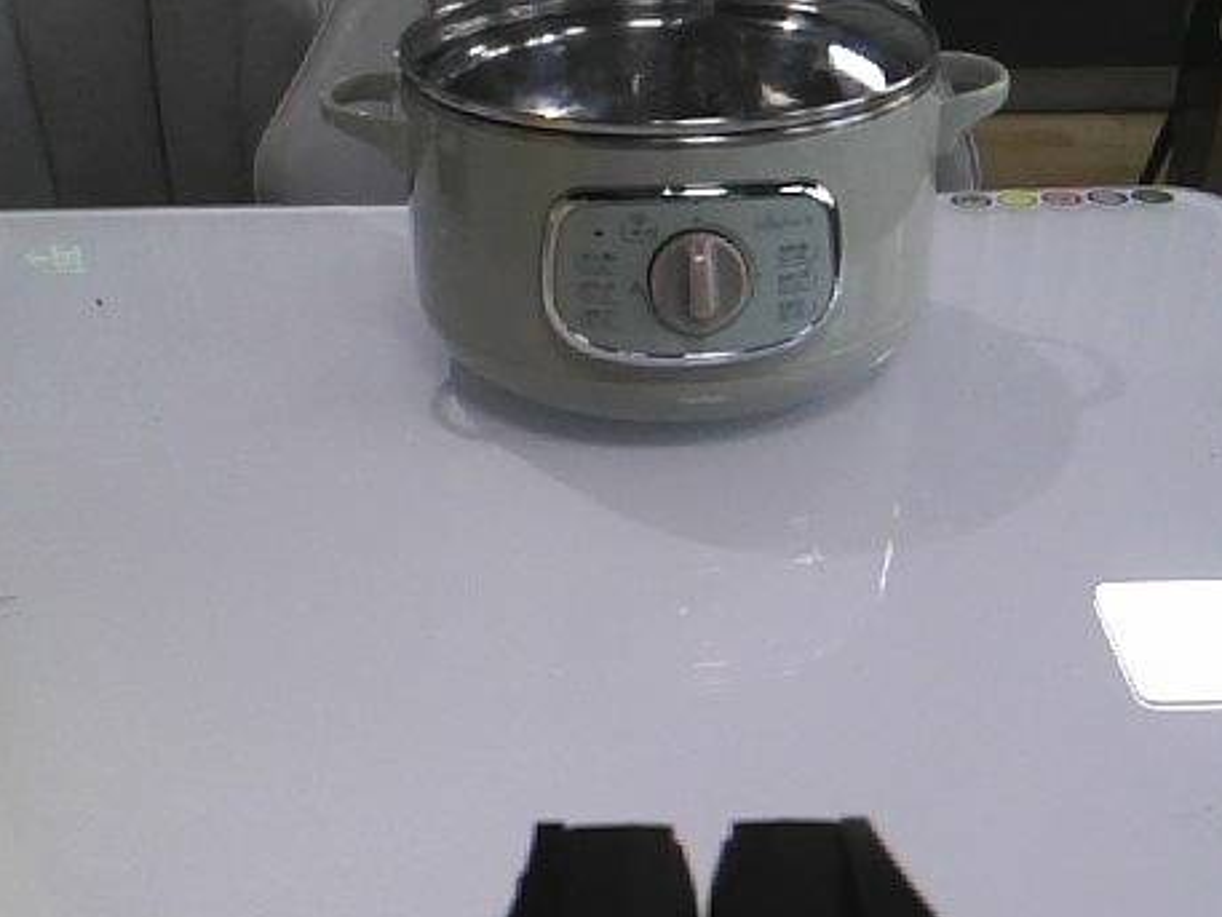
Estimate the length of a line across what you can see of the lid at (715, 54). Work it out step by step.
True size: about 23.1 cm
Edges: (402, 69), (934, 45)
Apparent size = sqrt((934 - 402)^2 + (69 - 45)^2) = 533 px
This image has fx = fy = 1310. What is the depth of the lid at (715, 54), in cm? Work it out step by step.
Distance = focal length * true size / apparent size = 1310 * 23.1 / 533 = 56.8 cm
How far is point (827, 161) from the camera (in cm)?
52.1
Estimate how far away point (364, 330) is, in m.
0.683
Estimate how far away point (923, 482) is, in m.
0.562
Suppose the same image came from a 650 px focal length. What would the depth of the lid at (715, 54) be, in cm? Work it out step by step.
Distance = focal length * true size / apparent size = 650 * 23.1 / 533 = 28.2 cm
